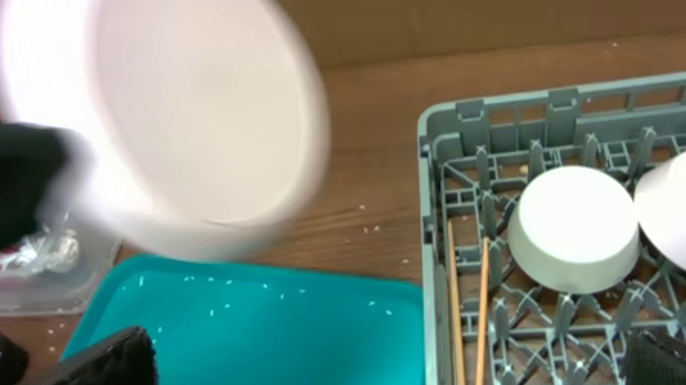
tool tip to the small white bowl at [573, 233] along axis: 29.2 centimetres
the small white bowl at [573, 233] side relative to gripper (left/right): right
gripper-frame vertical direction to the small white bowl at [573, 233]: down
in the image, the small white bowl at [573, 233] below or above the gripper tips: above
